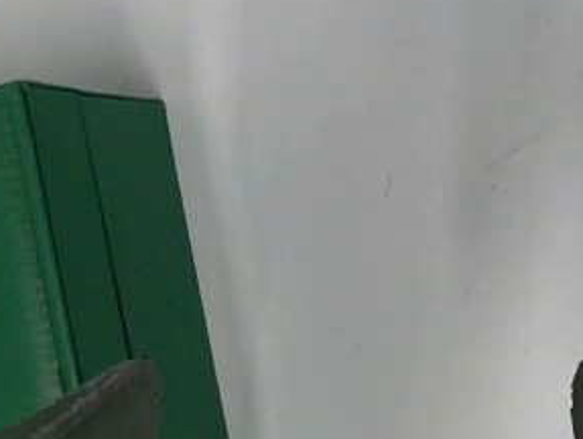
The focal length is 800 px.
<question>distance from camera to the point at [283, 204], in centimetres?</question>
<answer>32.2 centimetres</answer>
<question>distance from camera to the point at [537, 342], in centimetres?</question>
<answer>28.9 centimetres</answer>
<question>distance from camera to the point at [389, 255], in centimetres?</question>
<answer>30.7 centimetres</answer>
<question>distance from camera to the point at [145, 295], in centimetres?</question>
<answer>30.1 centimetres</answer>
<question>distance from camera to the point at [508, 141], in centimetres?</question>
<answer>28.7 centimetres</answer>
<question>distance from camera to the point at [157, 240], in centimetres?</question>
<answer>31.5 centimetres</answer>
